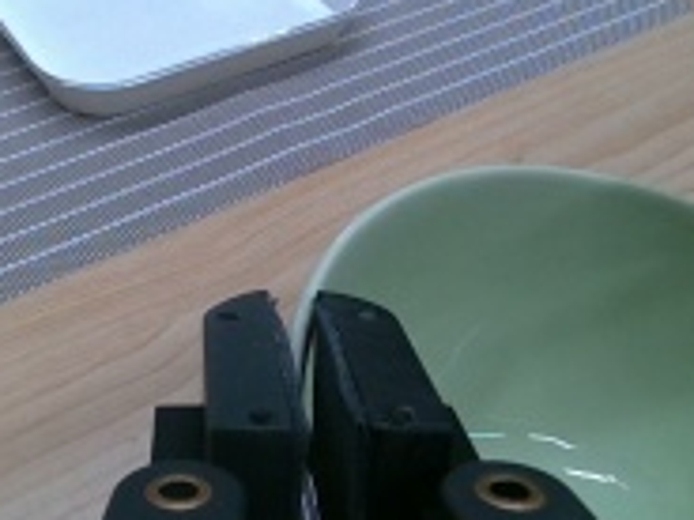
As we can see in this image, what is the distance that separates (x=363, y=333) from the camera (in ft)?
0.315

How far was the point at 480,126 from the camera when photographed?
13.26 inches

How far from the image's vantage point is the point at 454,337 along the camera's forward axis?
17.8 cm

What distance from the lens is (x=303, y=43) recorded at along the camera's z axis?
346mm

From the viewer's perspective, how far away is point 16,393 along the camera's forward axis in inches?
8.70

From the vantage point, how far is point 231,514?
67 mm

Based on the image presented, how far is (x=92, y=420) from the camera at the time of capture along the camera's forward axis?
220 mm

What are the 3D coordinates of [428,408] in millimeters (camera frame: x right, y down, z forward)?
(8, 15, 81)

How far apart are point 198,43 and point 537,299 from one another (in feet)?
0.716

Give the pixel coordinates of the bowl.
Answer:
(646, 374)

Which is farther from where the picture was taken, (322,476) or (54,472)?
(54,472)

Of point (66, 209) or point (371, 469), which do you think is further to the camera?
point (66, 209)

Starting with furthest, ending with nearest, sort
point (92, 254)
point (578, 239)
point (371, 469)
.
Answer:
1. point (92, 254)
2. point (578, 239)
3. point (371, 469)

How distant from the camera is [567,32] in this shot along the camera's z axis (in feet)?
1.292

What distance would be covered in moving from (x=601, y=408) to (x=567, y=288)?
0.096ft

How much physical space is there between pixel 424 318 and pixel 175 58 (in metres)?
0.209

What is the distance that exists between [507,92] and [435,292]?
0.204 m

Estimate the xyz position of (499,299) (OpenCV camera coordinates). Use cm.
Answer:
(3.1, 0.9, 17.9)
